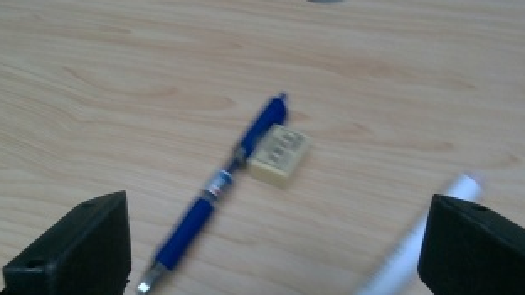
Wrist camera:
What gripper opening do I need for the small pale eraser, in meters? Answer: I'd estimate 0.024 metres.
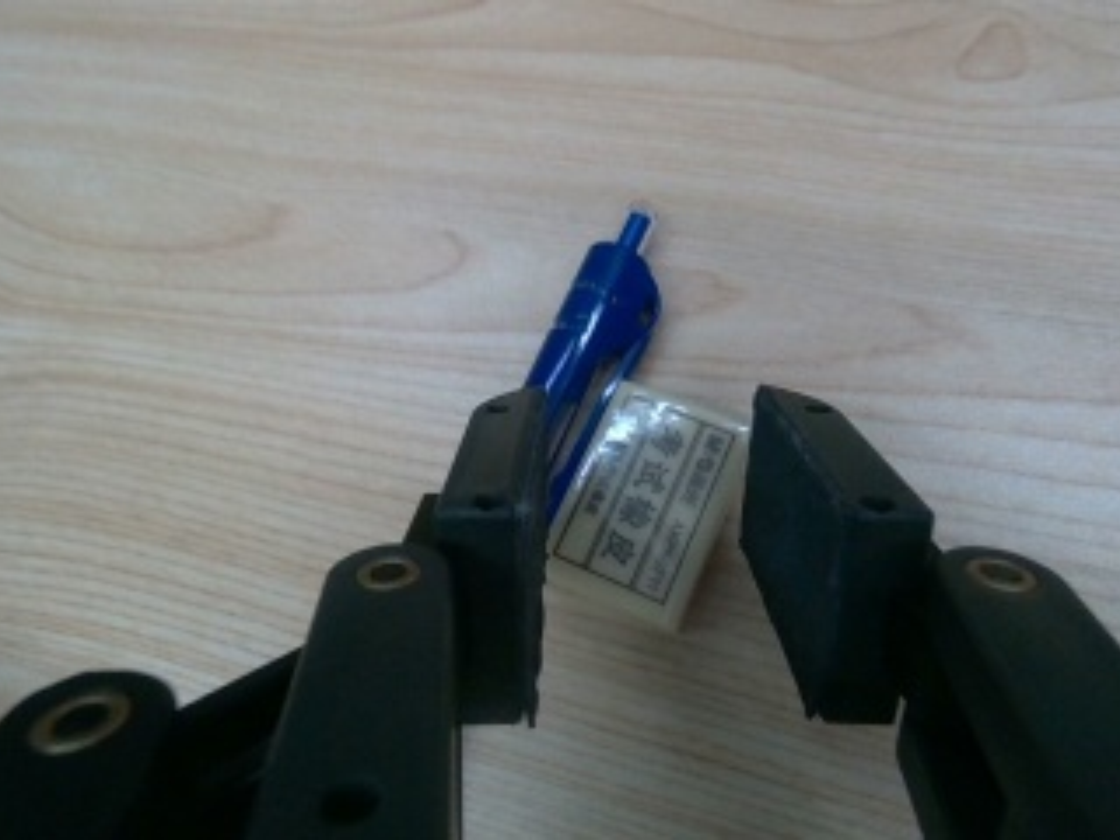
What gripper opening do I need for the small labelled eraser, in meters? Answer: I'd estimate 0.022 metres.
